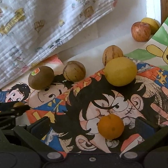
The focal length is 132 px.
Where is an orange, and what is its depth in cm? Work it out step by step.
Position in the image: (110, 126)
Opposite edges: (98, 131), (123, 122)
Size in the image = √((123 − 98)² + (131 − 122)²) = 27 px
True size ≈ 3.7 cm
Distance from the camera = focal length × true size ÷ size in the image = 132 × 3.7 ÷ 27 = 18.1 cm
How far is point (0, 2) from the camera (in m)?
0.177
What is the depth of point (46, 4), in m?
0.242
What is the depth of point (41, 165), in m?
0.048
